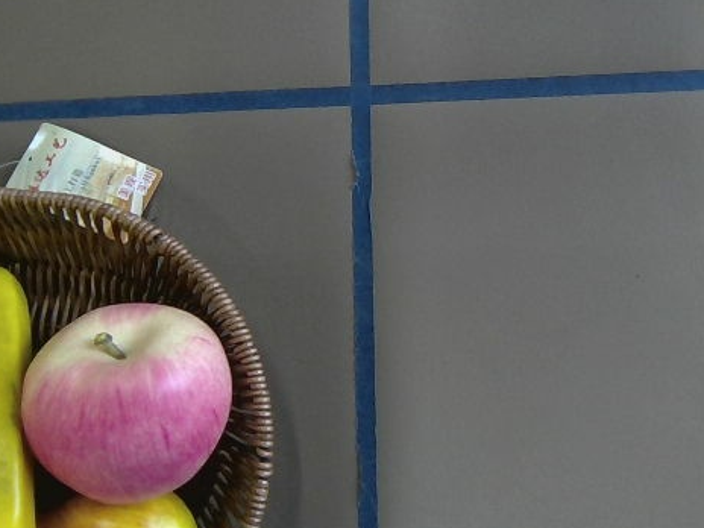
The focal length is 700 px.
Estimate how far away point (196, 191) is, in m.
0.363
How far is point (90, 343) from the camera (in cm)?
29.0
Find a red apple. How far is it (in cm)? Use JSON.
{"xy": [128, 387], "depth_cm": 27.6}
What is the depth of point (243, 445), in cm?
32.6
